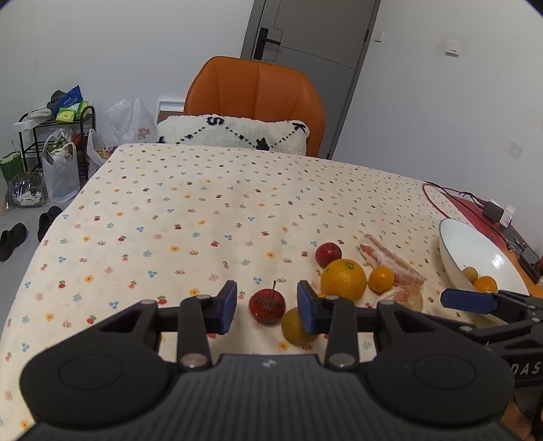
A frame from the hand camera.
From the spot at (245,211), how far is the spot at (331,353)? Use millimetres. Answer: approx 231 millimetres
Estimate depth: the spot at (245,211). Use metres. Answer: 0.284 metres.
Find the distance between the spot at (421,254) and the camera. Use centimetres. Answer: It's roughly 29.6 centimetres from the lens.
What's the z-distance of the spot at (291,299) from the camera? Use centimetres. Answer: It's roughly 20.1 centimetres from the lens.
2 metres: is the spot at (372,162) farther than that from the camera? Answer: No
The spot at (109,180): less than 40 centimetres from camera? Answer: Yes
